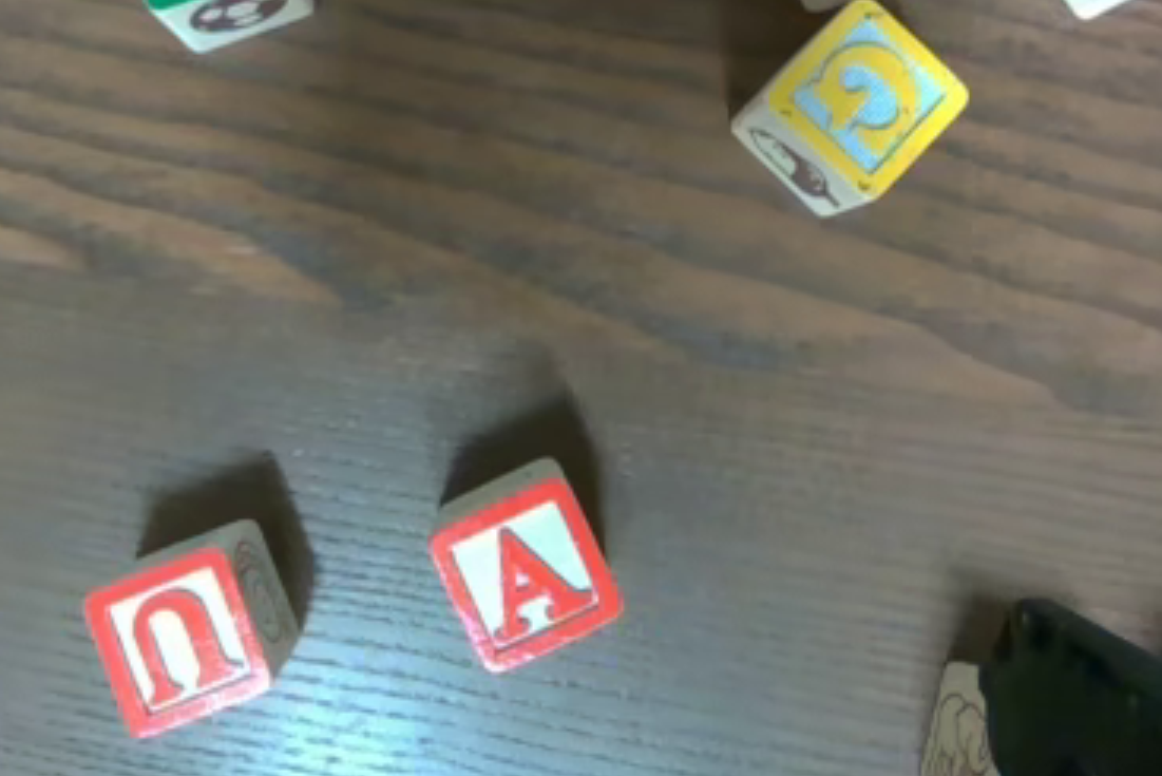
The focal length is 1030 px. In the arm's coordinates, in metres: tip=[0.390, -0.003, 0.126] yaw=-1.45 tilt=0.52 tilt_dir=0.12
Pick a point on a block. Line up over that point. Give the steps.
Block: pixel (517, 571)
Where the gripper would land: (467, 500)
Offset right in the image ≈ 0.010 m
Offset up in the image ≈ -0.013 m
Image right, in the arm's axes = (cos(yaw), sin(yaw)) = (cos(-1.45), sin(-1.45)) = (0.121, -0.993)
Image up, in the arm's axes = (-sin(yaw), cos(yaw)) = (0.993, 0.121)
Move = offset right × image right + offset up × image up = 0.010 × (0.121, -0.993) + (-0.013) × (0.993, 0.121) = (-0.012, -0.012) m
Target = tip + move = (0.390, -0.003) + (-0.012, -0.012) = (0.378, -0.015) m
Length of the move = √((-0.012)² + (-0.012)²) = 0.017 m
Lined up already (within 0.02 m)? 0.017 < 0.02, so yes
